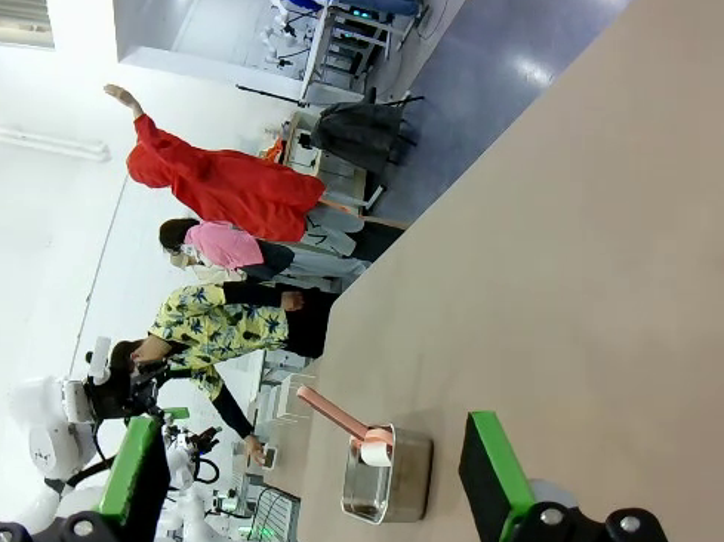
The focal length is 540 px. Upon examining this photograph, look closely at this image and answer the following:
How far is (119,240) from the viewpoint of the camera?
4419 mm

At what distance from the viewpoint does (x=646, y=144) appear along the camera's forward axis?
39.3 centimetres

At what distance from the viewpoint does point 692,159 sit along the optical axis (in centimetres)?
34.0

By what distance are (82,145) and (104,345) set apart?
4.253 meters

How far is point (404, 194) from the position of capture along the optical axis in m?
3.676

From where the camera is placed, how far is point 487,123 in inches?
101.04

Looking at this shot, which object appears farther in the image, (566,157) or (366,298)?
(366,298)

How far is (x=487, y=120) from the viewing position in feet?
8.458

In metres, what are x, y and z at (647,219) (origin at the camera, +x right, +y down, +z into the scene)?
(0.225, -0.041, 0.380)

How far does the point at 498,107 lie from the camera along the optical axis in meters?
2.504

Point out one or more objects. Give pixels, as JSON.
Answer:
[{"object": "pan", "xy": [388, 476]}]

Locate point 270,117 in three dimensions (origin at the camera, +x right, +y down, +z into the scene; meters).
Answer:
(-0.713, -1.215, 4.083)

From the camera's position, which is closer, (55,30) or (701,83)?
(701,83)

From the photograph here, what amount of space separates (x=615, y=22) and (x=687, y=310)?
0.996 ft

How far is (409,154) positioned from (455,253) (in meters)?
3.161

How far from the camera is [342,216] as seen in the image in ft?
8.304

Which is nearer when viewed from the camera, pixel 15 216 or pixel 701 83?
pixel 701 83

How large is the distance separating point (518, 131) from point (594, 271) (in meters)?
0.249
